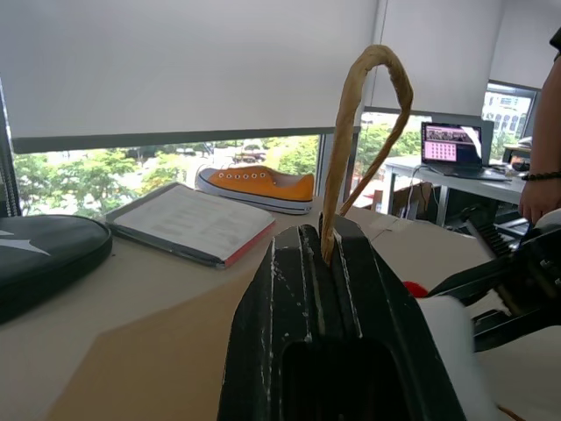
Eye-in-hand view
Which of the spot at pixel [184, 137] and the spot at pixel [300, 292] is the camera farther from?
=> Ranking the spot at pixel [184, 137] and the spot at pixel [300, 292] by depth, the farther comes out as the spot at pixel [184, 137].
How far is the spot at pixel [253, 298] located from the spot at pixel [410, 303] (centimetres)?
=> The distance separating the spot at pixel [253, 298] and the spot at pixel [410, 303] is roughly 2.9 cm.
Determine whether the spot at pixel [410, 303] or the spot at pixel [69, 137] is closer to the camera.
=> In the depth comparison of the spot at pixel [410, 303] and the spot at pixel [69, 137], the closer one is the spot at pixel [410, 303].
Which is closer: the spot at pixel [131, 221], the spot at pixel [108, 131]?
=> The spot at pixel [131, 221] and the spot at pixel [108, 131] differ in depth, and the closer of them is the spot at pixel [131, 221].
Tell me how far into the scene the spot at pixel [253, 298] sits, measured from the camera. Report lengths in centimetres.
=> In this image, the depth of the spot at pixel [253, 298] is roughly 6.6 cm.
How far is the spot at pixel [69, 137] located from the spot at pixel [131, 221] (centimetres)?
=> The direct distance between the spot at pixel [69, 137] and the spot at pixel [131, 221] works out to 25.9 cm.
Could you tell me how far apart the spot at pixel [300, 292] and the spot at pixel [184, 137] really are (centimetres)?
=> The 3D distance between the spot at pixel [300, 292] and the spot at pixel [184, 137] comes to 83.5 cm.
